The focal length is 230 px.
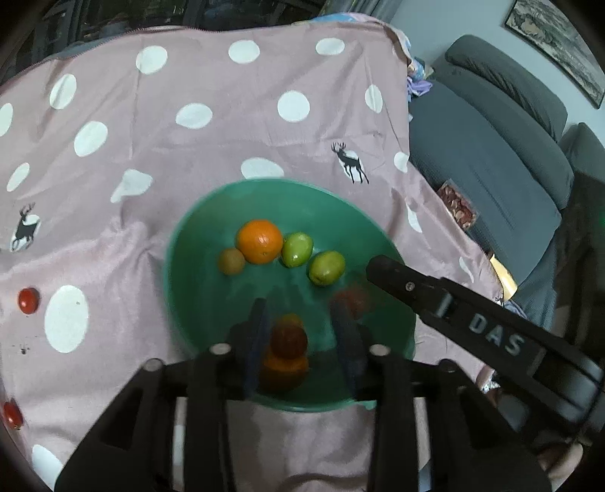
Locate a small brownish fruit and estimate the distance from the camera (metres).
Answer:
(231, 260), 0.213 metres

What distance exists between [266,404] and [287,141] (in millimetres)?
419

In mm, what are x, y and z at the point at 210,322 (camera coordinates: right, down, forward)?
(-82, 65, 186)

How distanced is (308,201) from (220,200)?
0.305 ft

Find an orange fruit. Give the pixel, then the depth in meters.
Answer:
[286,369], 0.158 meters

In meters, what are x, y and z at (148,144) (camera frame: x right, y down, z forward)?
(-0.244, -0.162, 0.280)

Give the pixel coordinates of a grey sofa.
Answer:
[503, 159]

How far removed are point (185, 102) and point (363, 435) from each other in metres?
0.550

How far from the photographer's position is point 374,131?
0.453m

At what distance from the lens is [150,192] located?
0.741ft

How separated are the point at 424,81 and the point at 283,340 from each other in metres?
0.836

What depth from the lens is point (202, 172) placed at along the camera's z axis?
0.295 metres

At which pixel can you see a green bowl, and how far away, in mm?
(197, 273), 195 mm

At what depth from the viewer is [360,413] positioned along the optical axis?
6.98 inches

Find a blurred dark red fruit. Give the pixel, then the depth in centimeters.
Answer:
(289, 340), 16.7 centimeters

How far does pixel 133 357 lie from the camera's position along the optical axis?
139 millimetres

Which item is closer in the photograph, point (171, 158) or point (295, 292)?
point (295, 292)

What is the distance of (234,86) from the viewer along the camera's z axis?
362mm

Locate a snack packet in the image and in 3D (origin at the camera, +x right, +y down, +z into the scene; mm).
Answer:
[458, 206], at (372, -100, 464)

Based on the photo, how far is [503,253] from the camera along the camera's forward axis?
43.5 cm

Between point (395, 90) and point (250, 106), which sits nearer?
point (250, 106)

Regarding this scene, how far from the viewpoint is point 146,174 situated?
0.243m

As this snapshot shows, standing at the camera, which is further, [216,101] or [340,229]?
[216,101]
